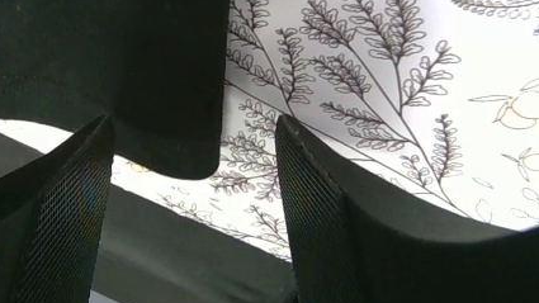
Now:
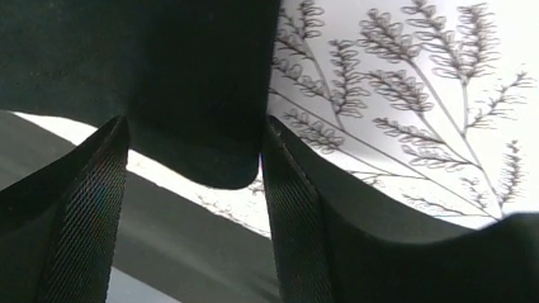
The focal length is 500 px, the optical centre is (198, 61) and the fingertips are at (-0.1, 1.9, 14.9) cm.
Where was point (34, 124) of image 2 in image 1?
[0, 134]
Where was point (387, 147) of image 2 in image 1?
[335, 131]
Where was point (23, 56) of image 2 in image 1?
out of view
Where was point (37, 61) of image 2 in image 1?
[4, 64]
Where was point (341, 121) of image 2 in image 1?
[292, 108]
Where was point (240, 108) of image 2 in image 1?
[202, 100]
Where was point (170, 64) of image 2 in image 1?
[132, 59]
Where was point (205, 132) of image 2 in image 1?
[167, 127]
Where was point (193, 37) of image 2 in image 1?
[153, 32]
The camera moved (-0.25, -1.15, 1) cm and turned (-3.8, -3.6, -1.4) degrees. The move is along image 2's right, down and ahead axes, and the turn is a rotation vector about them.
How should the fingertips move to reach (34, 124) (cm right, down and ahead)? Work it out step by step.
Same point in image 1: (0, 134)
Lens distortion: small
Without the rotation = (0, 134) rotated by (3.8, 3.6, 1.4) degrees = (35, 95)
Shift in y = 95 - 124 = -29 px
Pixels from centre = 95 - 61 = 34 px
Depth = (focal length * move down - pixels from centre * move ahead) / shift = (500 * (-1.15) - 34 * 1) / (-29) = (-575 - 34) / (-29) = -609 / (-29) = 21.0 cm
Right of the camera = (x - centre x) * depth / focal length = (34 - 198) * 21.0 / 500 = -6.9 cm
Down from the camera = (y - centre y) * depth / focal length = (124 - 61) * 21.0 / 500 = 2.6 cm
Offset = (right, down, depth) - fingertips = (-6.9, 2.6, 21.0) - (-0.1, 1.9, 14.9) = (-6.8, 0.7, 6.1) cm
Would the fingertips close on that exact spot? no
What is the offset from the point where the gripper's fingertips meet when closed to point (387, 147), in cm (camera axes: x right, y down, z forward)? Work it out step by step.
Same point in image 1: (335, 131)
Lens distortion: small
Without the rotation = (335, 131) rotated by (3.8, 3.6, 1.4) degrees = (367, 102)
Shift in y = 102 - 147 = -45 px
Pixels from centre = 102 - 61 = 41 px
Depth = (focal length * move down - pixels from centre * move ahead) / shift = (500 * (-1.15) - 41 * 1) / (-45) = (-575 - 41) / (-45) = -616 / (-45) = 13.7 cm
Right of the camera = (x - centre x) * depth / focal length = (387 - 198) * 13.7 / 500 = 5.2 cm
Down from the camera = (y - centre y) * depth / focal length = (147 - 61) * 13.7 / 500 = 2.4 cm
Offset = (right, down, depth) - fingertips = (5.2, 2.4, 13.7) - (-0.1, 1.9, 14.9) = (5.3, 0.5, -1.2) cm
Would the fingertips close on that exact spot? no
